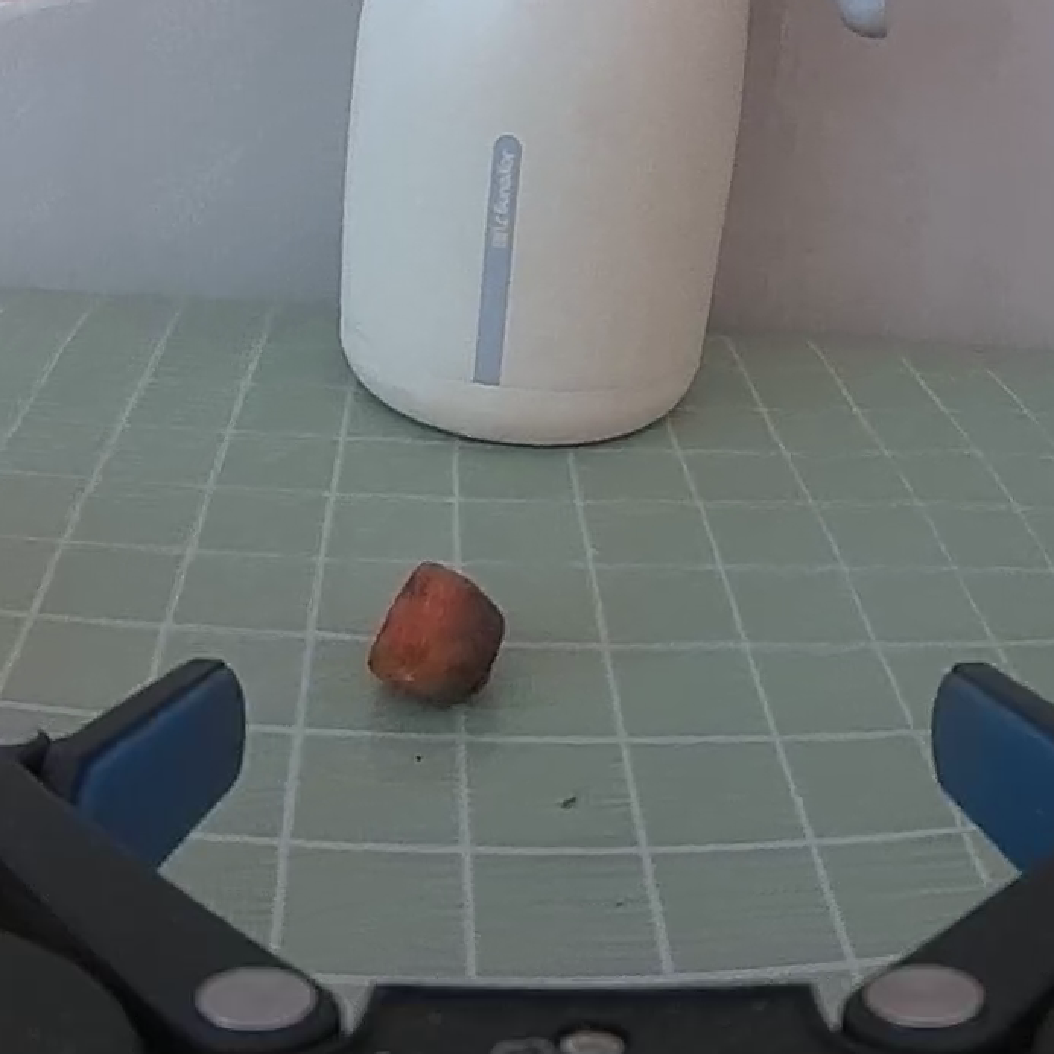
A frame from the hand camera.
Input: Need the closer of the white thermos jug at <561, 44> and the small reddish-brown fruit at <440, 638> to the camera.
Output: small reddish-brown fruit
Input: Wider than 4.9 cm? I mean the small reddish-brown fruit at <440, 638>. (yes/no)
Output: no
